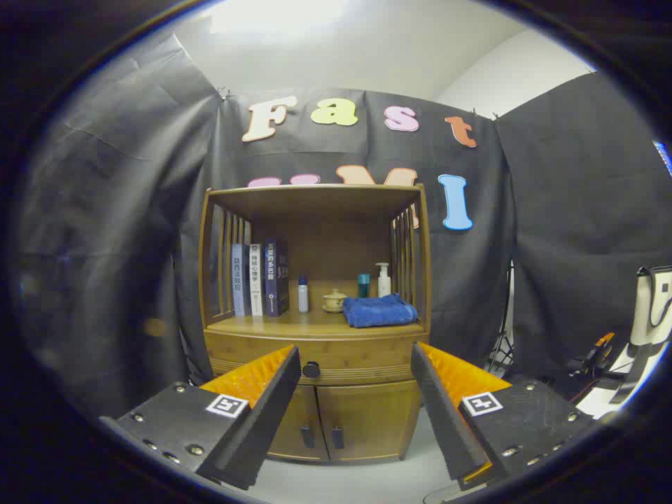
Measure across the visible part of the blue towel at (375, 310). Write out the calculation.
True size ≈ 18.0 cm
Edges: (344, 313), (413, 307)
Apparent size = √((413 - 344)² + (313 - 307)²) = 69 px
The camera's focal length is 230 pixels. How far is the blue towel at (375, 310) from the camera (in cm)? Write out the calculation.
Depth = focal length × true size / apparent size = 230 × 18.0 / 69 = 60.0 cm
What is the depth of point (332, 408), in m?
0.467
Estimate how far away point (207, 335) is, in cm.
43.7
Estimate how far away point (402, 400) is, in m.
0.486
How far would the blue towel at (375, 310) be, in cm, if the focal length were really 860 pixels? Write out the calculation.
Depth = focal length × true size / apparent size = 860 × 18.0 / 69 = 224.3 cm
